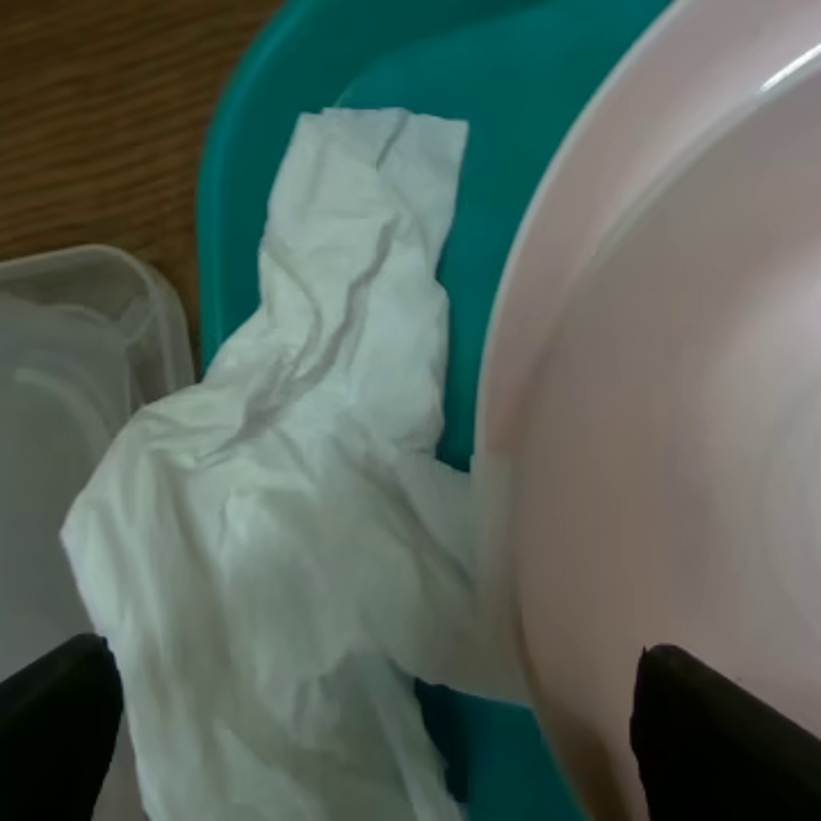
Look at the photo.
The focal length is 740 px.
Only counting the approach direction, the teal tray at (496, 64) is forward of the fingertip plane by 0.09 m.
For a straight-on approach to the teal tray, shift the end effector 0.02 m right and 0.07 m up.
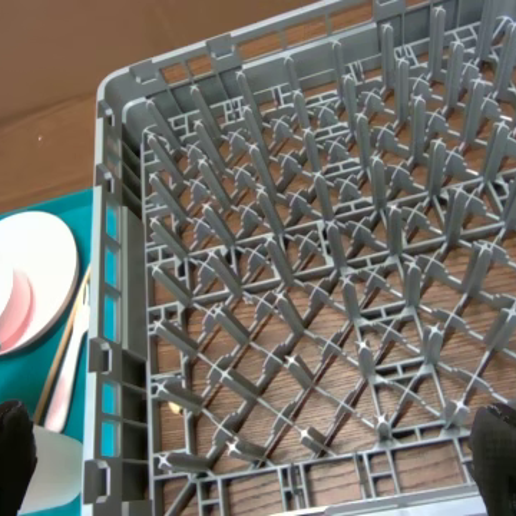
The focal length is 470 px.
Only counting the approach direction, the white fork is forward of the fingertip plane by 0.30 m.
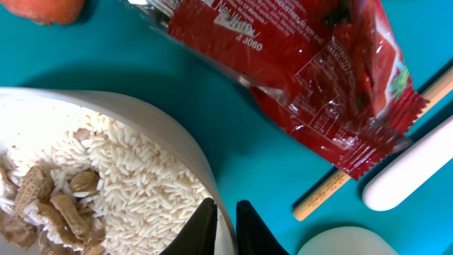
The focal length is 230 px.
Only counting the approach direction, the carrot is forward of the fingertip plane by 0.01 m.
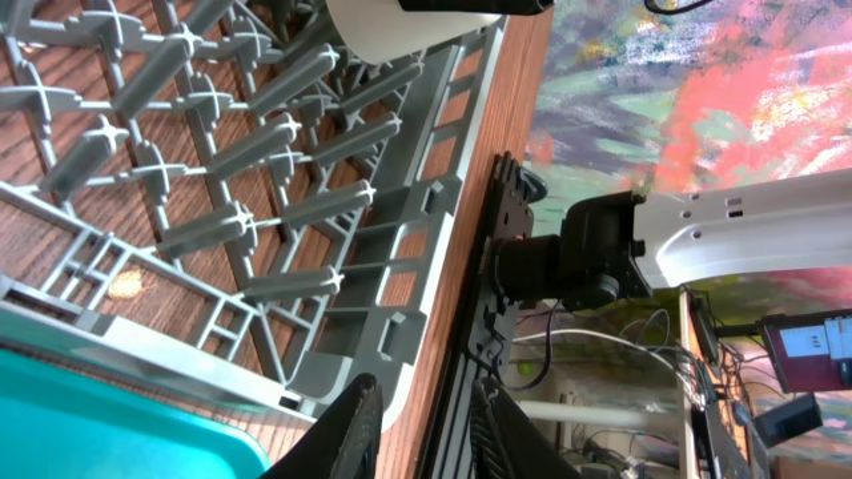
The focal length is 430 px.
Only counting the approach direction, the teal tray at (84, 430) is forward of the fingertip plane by 0.07 m.
